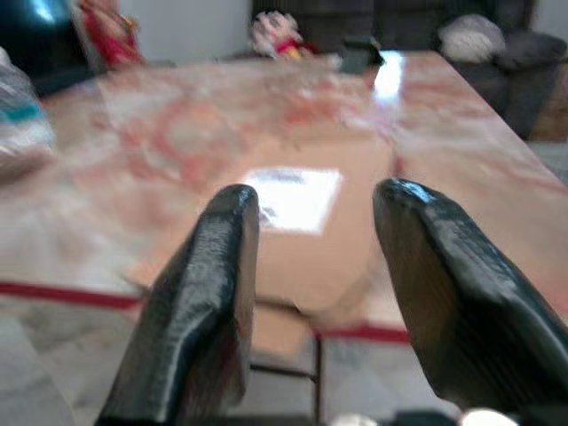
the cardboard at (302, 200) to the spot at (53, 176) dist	317 millimetres
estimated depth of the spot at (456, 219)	67 millimetres
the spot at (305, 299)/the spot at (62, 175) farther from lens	the spot at (62, 175)
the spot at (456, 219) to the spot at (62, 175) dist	468 millimetres
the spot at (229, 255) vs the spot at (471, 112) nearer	the spot at (229, 255)
